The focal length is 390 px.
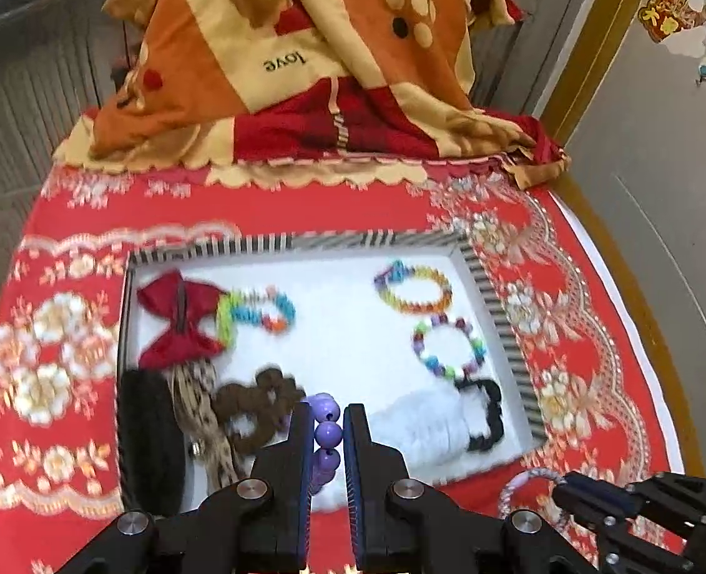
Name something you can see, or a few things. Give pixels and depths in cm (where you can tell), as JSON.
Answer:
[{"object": "striped-rim white tray", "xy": [480, 273], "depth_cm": 36.9}, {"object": "red bow", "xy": [181, 316], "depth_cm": 28.3}, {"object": "purple bead bracelet", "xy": [328, 433]}, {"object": "hair tie", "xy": [523, 479]}, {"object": "patterned blanket", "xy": [293, 42], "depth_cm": 45.6}, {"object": "brown scrunchie", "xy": [256, 410], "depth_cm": 25.8}]

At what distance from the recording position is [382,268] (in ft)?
1.259

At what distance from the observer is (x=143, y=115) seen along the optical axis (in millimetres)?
431

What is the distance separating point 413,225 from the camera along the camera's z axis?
438 millimetres

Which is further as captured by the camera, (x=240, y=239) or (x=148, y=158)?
(x=148, y=158)

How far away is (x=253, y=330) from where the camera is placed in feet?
1.043

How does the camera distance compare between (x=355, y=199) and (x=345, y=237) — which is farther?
(x=355, y=199)

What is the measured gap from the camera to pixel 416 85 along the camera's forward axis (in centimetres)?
51.3

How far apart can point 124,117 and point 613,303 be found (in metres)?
0.713

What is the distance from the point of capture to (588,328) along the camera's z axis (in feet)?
1.331

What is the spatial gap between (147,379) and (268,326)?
11.6 cm

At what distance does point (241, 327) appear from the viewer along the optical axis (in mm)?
317

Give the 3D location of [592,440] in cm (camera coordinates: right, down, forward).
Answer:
(25.2, 15.1, 32.0)

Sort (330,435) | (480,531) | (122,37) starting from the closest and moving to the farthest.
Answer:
1. (480,531)
2. (330,435)
3. (122,37)

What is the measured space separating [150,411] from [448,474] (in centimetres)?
23.2

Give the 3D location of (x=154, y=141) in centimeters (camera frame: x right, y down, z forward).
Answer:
(-24.8, -19.3, 42.1)

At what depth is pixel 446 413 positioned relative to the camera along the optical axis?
0.264 meters

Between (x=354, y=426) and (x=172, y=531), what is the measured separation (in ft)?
0.190
